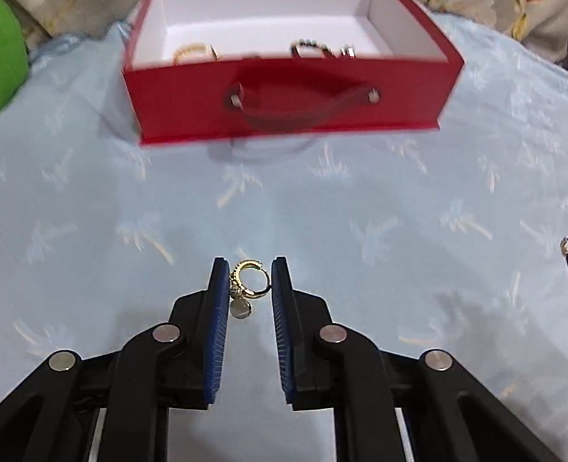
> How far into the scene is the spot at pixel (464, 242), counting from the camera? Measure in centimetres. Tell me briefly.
The camera is 26.5 cm from the spot at pixel (464, 242).
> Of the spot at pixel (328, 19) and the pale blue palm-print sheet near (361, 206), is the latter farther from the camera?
No.
